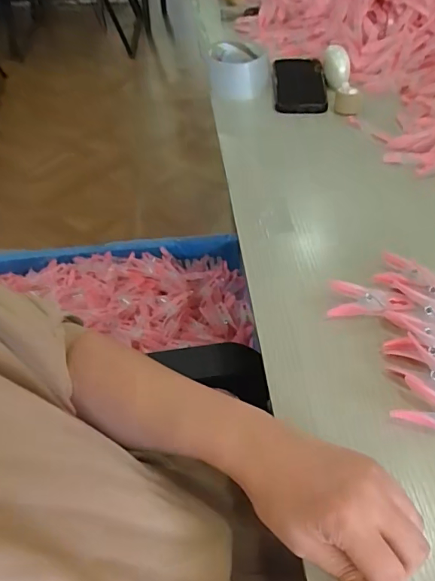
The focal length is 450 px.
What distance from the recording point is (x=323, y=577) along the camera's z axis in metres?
0.241

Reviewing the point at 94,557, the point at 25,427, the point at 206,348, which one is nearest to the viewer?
the point at 94,557

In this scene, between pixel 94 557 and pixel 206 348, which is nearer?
pixel 94 557

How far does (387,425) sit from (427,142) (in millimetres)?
400

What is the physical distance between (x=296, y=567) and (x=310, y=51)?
71.2cm

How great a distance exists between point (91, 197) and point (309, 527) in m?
1.844

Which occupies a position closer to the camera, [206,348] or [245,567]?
[245,567]

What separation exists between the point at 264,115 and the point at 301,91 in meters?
0.132

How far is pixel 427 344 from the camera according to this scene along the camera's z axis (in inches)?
13.47

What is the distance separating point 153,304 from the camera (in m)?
0.888

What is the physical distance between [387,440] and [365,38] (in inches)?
26.27

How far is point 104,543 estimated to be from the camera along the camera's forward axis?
20.7cm

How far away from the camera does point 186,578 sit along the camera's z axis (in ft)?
0.745

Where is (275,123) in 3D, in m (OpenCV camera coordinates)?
(0.087, -0.215, 0.655)

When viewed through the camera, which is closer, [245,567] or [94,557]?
[94,557]

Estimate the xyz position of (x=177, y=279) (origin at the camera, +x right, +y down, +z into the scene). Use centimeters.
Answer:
(-7.0, -1.0, 94.9)

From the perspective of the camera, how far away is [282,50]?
77.0cm

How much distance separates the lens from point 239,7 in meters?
0.909

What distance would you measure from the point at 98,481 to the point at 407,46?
2.494 feet

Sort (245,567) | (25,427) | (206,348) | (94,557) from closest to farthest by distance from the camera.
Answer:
(94,557) < (25,427) < (245,567) < (206,348)

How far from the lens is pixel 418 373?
0.330m

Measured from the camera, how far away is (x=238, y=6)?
90.8 cm

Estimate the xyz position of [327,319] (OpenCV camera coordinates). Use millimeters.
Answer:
(100, 29, 395)
